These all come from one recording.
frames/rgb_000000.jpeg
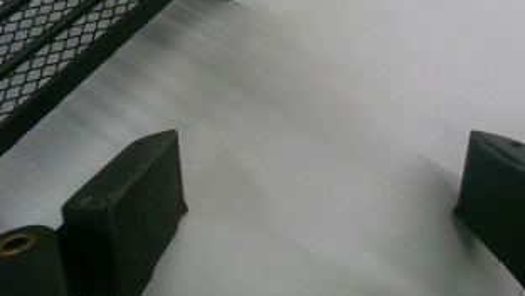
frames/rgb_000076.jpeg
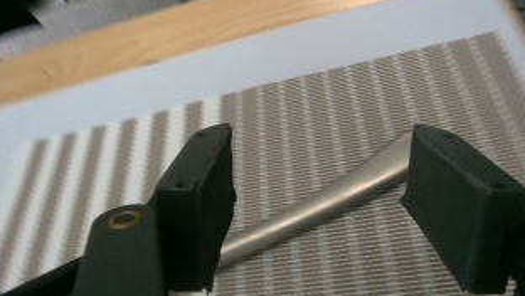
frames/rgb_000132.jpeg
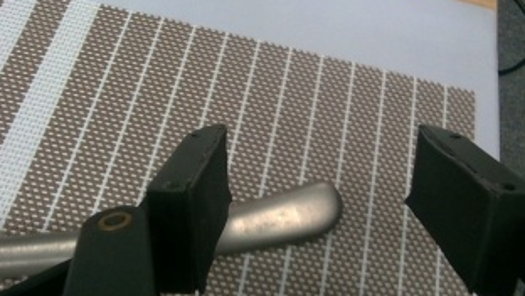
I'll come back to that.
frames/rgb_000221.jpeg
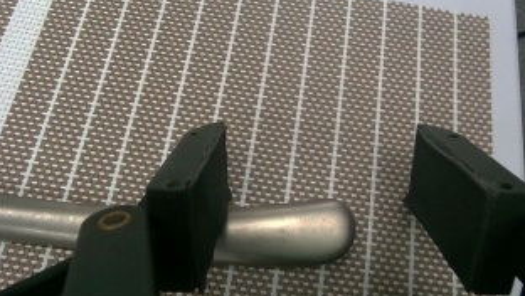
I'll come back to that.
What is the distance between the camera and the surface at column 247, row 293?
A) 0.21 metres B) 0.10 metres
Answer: B
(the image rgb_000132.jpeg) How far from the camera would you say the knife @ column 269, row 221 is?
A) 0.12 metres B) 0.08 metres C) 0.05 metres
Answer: A
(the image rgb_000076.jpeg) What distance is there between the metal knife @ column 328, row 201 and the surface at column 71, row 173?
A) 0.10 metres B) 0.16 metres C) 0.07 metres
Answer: B
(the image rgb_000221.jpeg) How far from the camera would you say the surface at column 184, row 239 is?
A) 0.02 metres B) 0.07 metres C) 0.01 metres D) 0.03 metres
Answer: B
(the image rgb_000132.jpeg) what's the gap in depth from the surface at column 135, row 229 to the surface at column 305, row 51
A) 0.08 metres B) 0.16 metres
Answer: A
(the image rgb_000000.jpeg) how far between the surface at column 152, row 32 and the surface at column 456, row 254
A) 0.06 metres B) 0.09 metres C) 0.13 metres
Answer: C
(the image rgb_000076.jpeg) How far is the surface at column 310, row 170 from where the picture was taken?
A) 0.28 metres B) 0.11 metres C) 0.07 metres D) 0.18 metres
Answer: D
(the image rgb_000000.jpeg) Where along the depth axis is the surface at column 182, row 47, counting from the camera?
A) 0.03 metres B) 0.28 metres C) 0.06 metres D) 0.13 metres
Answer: D
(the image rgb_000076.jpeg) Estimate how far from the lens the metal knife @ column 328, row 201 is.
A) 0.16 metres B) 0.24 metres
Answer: A
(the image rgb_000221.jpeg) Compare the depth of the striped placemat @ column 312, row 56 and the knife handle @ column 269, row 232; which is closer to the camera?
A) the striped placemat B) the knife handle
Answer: B
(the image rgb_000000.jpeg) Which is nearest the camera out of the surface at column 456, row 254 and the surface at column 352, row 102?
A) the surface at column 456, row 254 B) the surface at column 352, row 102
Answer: A
